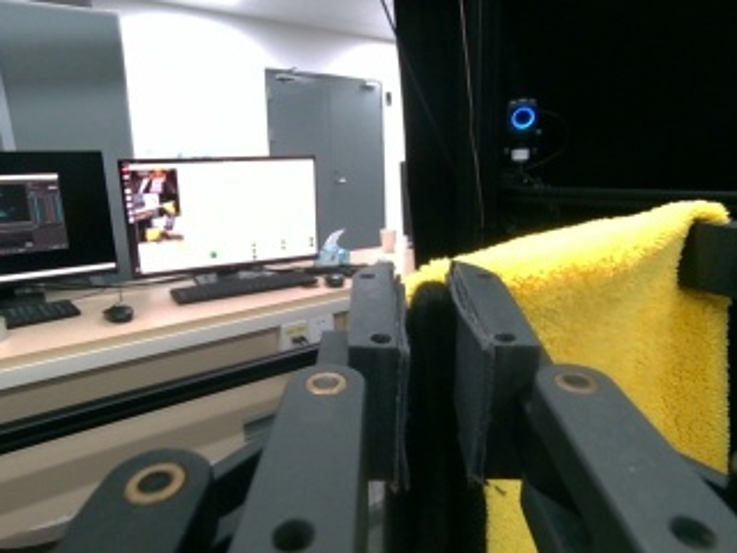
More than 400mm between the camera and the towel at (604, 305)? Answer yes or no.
No
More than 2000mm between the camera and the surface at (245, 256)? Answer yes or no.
No
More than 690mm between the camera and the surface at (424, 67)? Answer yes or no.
Yes
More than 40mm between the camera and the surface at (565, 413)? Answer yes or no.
Yes
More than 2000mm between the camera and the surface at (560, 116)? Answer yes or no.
No
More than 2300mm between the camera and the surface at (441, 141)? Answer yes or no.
No
